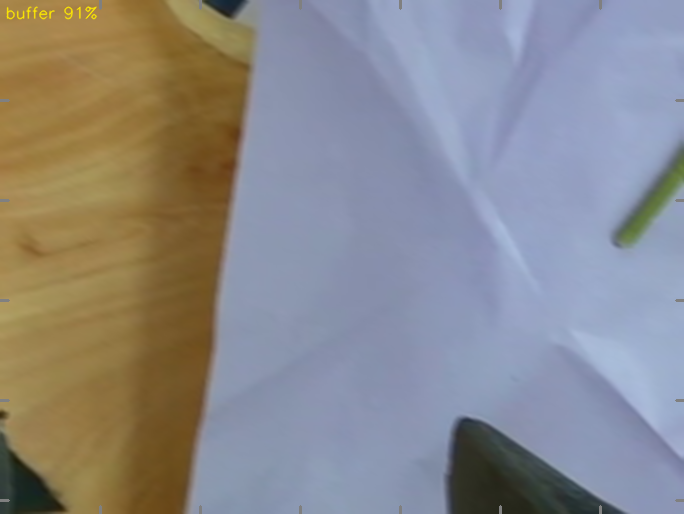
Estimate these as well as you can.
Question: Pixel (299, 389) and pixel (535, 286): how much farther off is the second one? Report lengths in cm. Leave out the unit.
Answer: 6.2

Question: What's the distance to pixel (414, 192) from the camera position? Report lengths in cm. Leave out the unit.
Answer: 32.3

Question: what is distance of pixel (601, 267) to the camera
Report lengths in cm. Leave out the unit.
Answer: 36.2

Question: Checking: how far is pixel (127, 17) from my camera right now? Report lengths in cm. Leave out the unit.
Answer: 34.1

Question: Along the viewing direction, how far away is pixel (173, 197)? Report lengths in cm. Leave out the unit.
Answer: 33.4

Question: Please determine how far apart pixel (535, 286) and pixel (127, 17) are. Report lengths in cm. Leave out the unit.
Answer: 16.7

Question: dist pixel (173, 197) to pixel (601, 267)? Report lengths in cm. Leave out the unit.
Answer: 15.0

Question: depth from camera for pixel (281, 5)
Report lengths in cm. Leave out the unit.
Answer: 29.1

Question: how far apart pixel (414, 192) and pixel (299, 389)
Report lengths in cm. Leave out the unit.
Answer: 7.4

